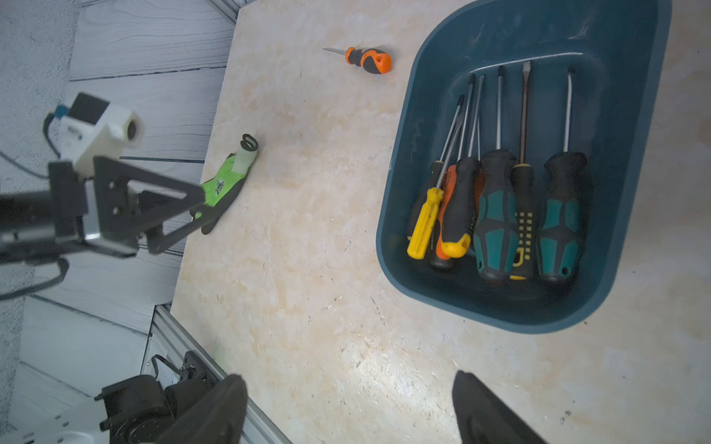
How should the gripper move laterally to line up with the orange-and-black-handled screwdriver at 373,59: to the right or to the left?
Right.
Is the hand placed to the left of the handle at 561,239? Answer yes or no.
Yes.
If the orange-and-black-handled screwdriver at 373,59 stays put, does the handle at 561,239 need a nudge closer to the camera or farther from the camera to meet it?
Farther.
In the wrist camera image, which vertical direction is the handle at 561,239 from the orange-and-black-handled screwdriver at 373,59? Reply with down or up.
Down.
